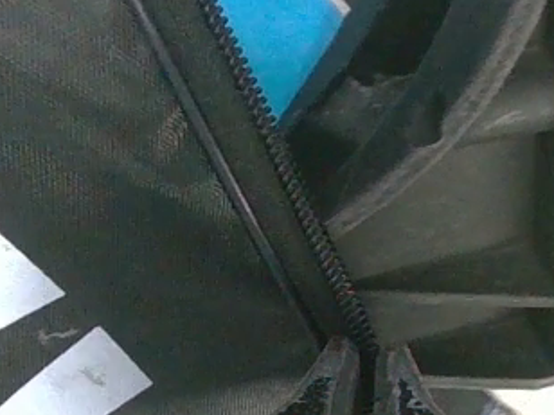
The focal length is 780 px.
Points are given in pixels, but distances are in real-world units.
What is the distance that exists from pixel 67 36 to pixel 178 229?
0.155 feet

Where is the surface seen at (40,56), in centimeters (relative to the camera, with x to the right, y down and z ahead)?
(-4.9, -3.2, 17.9)

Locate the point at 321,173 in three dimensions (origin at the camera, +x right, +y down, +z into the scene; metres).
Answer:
(0.010, -0.007, 0.161)

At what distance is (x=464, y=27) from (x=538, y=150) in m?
0.027

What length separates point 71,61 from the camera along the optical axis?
7.04 inches

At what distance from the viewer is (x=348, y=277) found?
0.143 m

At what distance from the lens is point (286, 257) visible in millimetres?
144

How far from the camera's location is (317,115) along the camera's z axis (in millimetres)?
160

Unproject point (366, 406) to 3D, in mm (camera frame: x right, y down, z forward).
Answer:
(12, 27, 104)

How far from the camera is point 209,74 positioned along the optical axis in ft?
0.456

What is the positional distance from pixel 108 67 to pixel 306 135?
0.048m

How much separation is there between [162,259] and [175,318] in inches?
0.59

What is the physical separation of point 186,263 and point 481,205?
0.076 m

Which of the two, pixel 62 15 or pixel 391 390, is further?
pixel 62 15

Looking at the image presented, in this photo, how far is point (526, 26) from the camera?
0.101 meters

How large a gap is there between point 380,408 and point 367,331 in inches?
1.71

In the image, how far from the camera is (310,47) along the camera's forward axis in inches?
8.92

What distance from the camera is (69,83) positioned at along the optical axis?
0.180 metres

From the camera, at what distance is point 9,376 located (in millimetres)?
192
